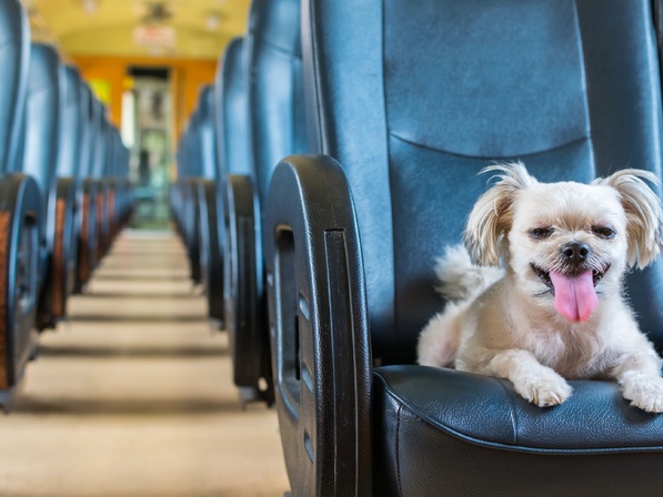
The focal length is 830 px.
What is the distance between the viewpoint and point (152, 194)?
57.1ft

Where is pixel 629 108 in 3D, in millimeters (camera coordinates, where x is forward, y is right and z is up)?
(1488, 535, 253)

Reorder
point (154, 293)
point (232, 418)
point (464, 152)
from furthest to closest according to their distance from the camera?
point (154, 293) → point (232, 418) → point (464, 152)

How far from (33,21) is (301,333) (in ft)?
48.1

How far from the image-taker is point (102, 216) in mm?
5486

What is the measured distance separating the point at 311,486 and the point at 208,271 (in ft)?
5.95

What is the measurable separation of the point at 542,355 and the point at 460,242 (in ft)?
1.16

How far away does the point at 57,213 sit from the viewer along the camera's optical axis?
317cm

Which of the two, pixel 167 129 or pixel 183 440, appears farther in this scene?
pixel 167 129

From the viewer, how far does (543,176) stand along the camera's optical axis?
150 cm

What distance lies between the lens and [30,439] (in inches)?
82.6

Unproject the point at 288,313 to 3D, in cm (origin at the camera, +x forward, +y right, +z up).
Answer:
(135, -7, -11)

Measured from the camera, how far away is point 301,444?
45.7 inches

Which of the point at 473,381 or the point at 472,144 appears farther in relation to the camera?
the point at 472,144

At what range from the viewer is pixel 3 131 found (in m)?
2.11

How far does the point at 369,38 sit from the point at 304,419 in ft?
2.34

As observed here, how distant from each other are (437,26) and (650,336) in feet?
2.23

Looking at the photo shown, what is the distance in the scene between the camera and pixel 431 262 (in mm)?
1456

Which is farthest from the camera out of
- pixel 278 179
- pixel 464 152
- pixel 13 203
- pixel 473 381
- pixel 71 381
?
pixel 71 381

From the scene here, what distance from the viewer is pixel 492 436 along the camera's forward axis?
92 centimetres

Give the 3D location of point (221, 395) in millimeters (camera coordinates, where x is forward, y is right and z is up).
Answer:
(2594, -343, -459)

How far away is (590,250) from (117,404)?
1.75 metres

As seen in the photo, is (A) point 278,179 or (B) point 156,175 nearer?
(A) point 278,179
